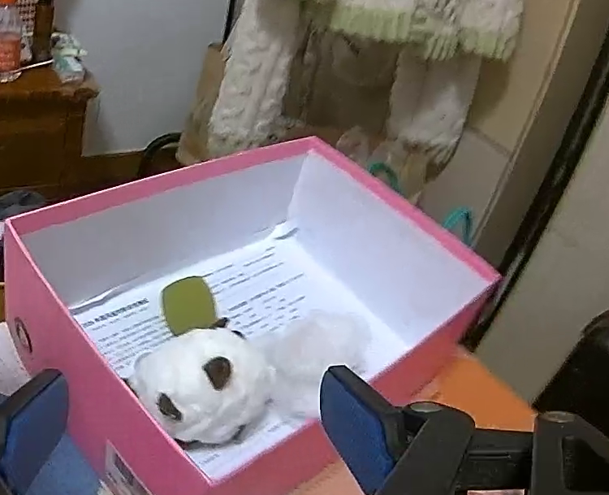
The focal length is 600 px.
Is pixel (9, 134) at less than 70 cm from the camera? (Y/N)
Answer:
N
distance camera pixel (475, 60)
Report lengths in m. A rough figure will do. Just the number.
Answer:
1.20
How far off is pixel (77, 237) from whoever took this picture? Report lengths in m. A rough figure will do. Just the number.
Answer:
0.37
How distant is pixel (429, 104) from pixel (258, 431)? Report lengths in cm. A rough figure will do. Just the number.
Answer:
101
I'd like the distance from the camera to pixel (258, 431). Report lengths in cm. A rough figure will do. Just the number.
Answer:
39
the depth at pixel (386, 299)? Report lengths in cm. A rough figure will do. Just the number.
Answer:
50
